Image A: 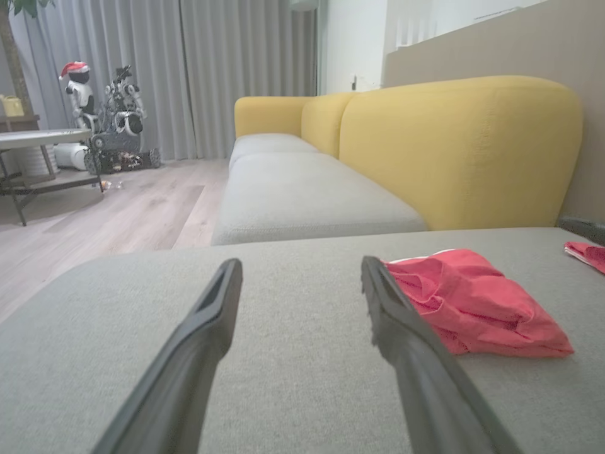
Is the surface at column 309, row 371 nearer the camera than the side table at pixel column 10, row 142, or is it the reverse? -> the surface at column 309, row 371
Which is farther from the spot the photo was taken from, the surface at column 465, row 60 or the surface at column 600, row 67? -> the surface at column 465, row 60
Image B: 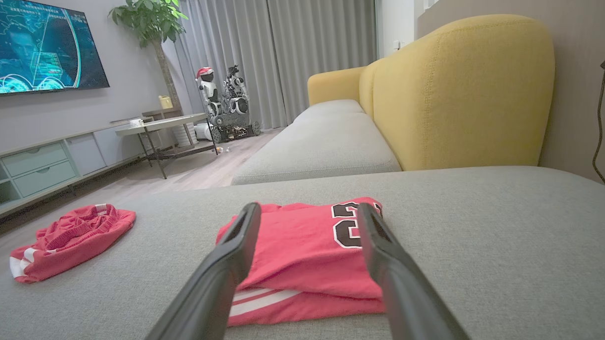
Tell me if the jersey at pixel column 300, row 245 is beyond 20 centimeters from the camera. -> yes
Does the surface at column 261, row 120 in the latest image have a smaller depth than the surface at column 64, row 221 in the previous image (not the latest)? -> no
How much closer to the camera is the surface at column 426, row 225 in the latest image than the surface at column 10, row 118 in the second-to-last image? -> 191.6 centimeters
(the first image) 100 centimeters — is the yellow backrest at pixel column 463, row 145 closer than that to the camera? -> yes
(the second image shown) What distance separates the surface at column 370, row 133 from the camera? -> 105.7 centimeters
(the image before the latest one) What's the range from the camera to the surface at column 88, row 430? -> 23.0 centimeters
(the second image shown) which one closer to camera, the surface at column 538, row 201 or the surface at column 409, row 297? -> the surface at column 409, row 297
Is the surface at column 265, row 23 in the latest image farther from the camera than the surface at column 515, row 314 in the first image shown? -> yes
